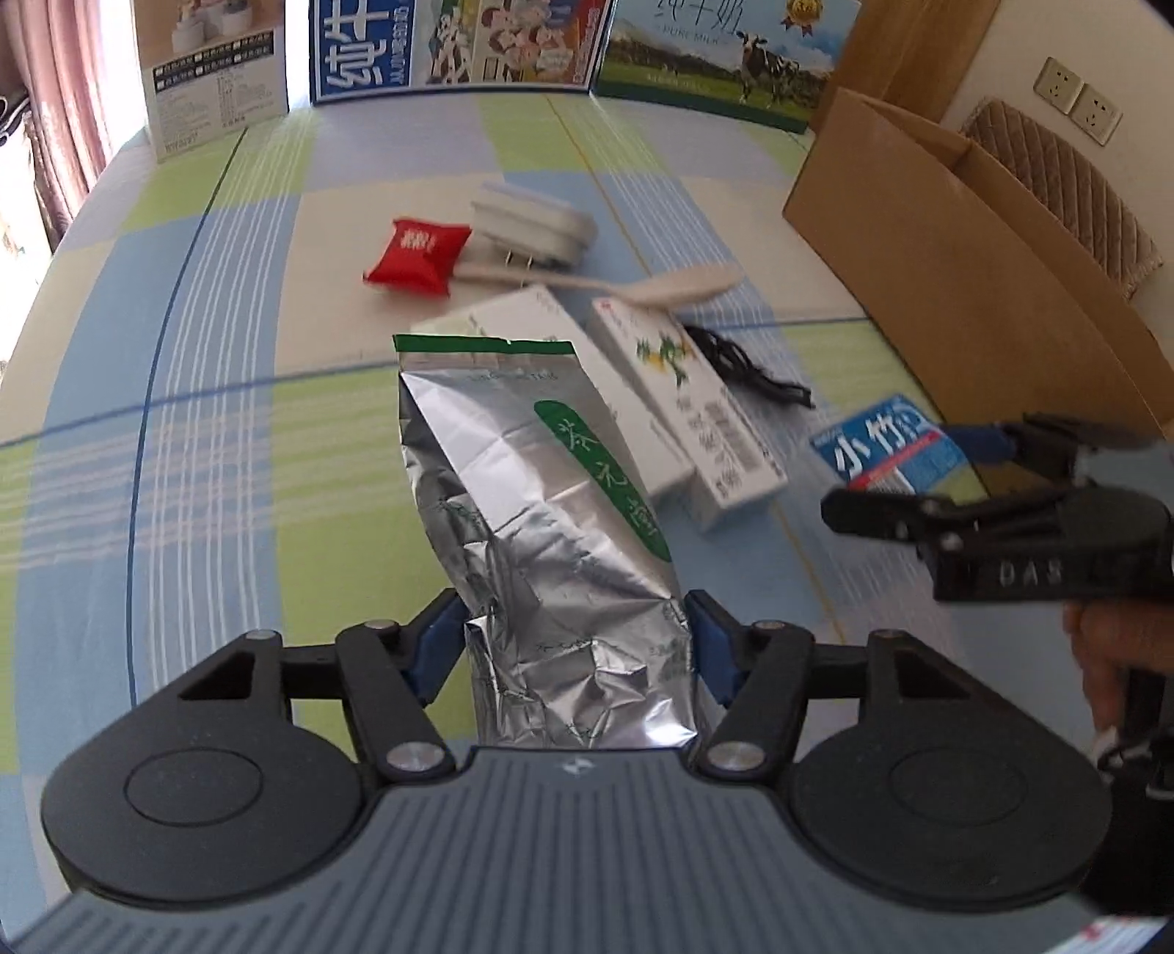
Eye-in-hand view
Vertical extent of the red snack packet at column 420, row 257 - 2.4 cm.
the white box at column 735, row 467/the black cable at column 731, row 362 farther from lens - The black cable.
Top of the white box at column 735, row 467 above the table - 2.6 cm.
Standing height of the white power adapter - 5.3 cm.
